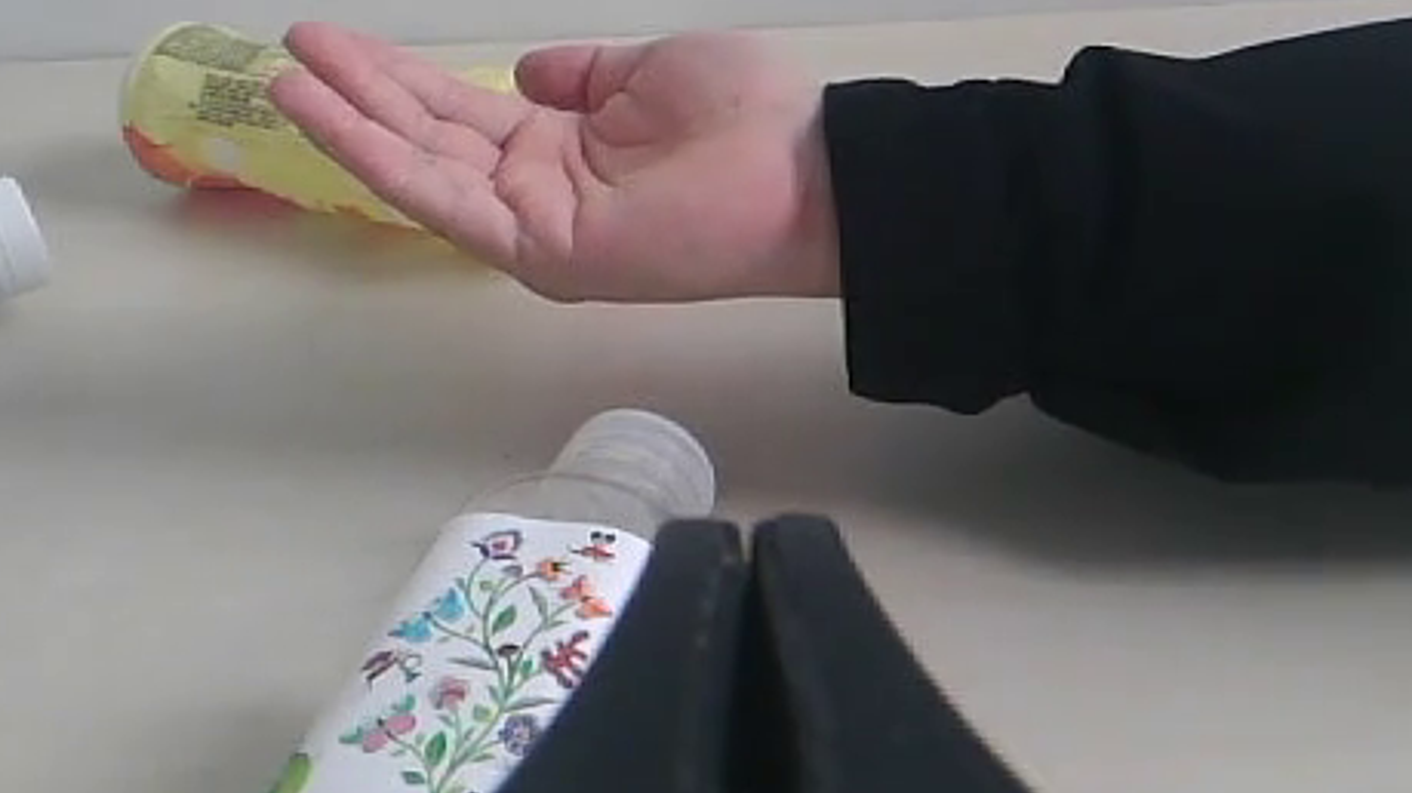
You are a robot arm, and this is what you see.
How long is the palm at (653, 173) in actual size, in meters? Approximately 0.122 m.
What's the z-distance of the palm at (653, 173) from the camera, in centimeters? The camera is 36.7 cm from the palm at (653, 173).
